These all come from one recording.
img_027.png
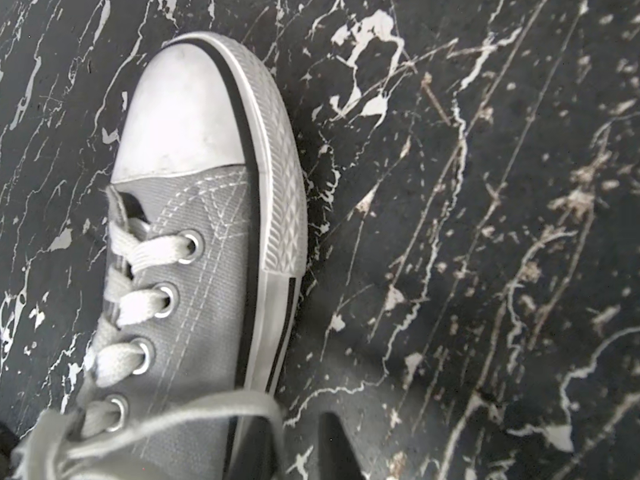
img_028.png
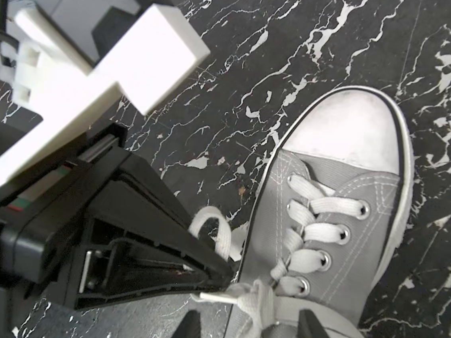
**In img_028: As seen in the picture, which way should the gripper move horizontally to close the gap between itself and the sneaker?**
right

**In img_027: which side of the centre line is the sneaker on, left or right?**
left

